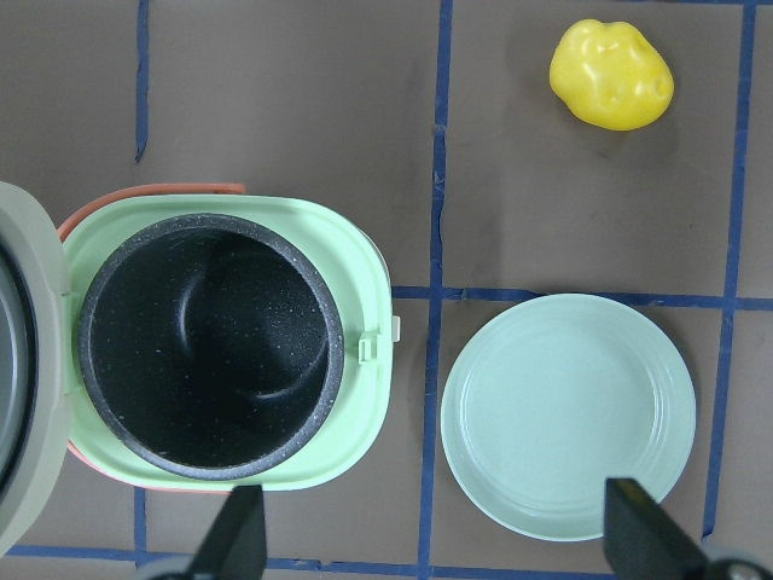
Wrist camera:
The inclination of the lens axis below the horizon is 85°.
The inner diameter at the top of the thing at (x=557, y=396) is 188 millimetres.
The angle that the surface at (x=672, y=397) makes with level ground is 21°.
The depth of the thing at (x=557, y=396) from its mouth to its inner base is 16 millimetres.
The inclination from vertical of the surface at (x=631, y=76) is 82°.
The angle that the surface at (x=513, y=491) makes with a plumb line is 78°.
